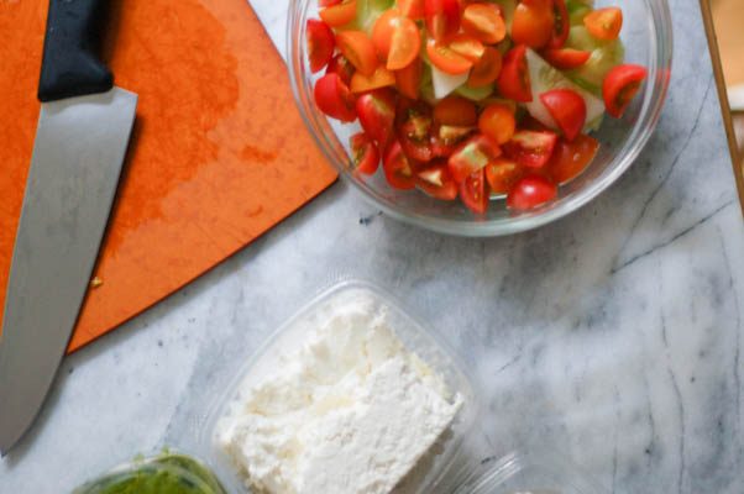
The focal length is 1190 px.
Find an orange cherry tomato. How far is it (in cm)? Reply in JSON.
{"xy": [357, 51], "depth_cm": 58.4}
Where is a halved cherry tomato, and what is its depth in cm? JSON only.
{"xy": [472, 156], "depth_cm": 59.3}
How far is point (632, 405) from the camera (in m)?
0.65
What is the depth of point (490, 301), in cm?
65.2
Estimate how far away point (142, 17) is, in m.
0.65
